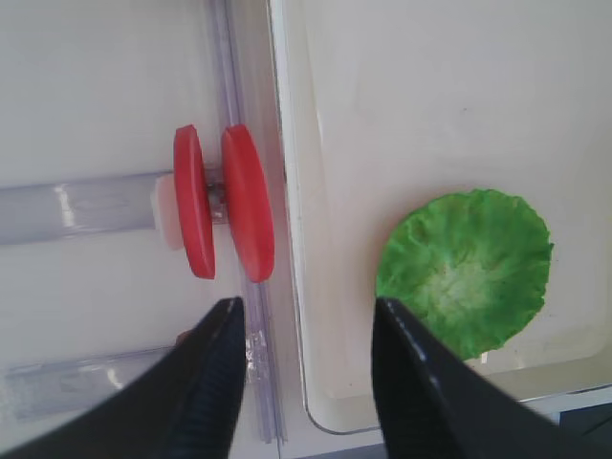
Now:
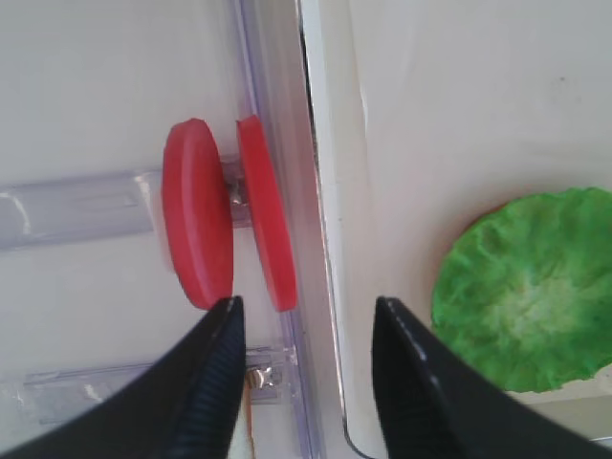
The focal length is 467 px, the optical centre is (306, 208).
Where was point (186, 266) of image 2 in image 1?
[191, 233]
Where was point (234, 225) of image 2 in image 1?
[213, 222]
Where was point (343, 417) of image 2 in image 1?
[302, 397]
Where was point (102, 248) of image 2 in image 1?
[93, 244]
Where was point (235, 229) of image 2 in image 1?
[214, 227]
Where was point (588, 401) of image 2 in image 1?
[502, 373]
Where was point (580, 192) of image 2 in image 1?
[482, 192]
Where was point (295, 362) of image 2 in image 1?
[262, 346]
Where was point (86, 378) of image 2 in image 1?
[68, 369]
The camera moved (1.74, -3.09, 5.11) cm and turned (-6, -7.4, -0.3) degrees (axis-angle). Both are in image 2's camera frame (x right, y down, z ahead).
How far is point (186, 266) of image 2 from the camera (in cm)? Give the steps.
In image 1: (191, 233)
Lens distortion: small
Corrected for the turn = (191, 233) rotated by (6, 7.4, 0.3) degrees = (253, 184)
Shift in y = 184 − 266 = -82 px
Pixels from centre = 184 − 208 = -24 px
Depth = (focal length × move down − pixels from centre × move ahead) / shift = (467 × (-3.09) − (-24) × 5.11) / (-82) = (-1443.03 − (-122.64)) / (-82) = -1320.39 / (-82) = 16.1 cm
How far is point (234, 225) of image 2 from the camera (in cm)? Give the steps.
In image 1: (213, 222)
Lens distortion: small
Corrected for the turn = (213, 222) rotated by (6, 7.4, 0.3) degrees = (274, 173)
Shift in y = 173 − 225 = -52 px
Pixels from centre = 173 − 208 = -35 px
Depth = (focal length × move down − pixels from centre × move ahead) / shift = (467 × (-3.09) − (-35) × 5.11) / (-52) = (-1443.03 − (-178.85)) / (-52) = -1264.18 / (-52) = 24.3 cm
